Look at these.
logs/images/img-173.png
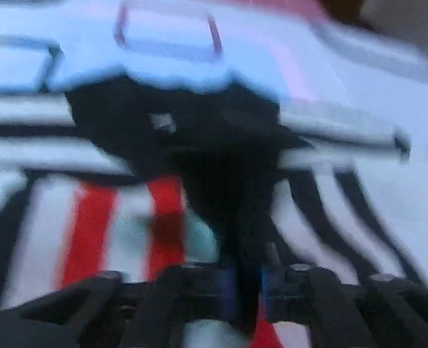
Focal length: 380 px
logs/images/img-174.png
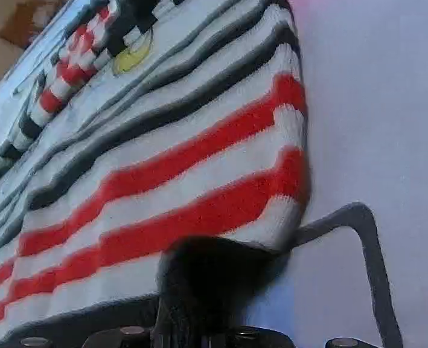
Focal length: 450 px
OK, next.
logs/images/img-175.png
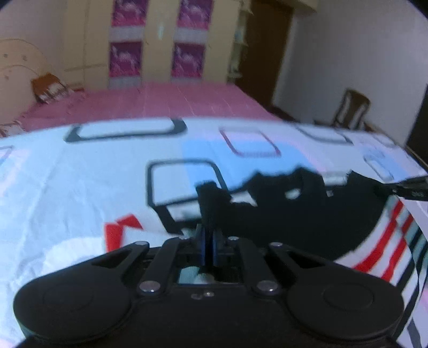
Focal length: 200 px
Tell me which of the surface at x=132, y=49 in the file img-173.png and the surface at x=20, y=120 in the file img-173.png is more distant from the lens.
the surface at x=132, y=49 in the file img-173.png
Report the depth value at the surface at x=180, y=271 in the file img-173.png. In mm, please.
around 104 millimetres
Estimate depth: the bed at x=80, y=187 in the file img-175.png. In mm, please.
around 221 millimetres
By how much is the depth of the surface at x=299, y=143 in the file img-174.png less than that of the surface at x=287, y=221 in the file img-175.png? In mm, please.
48 millimetres
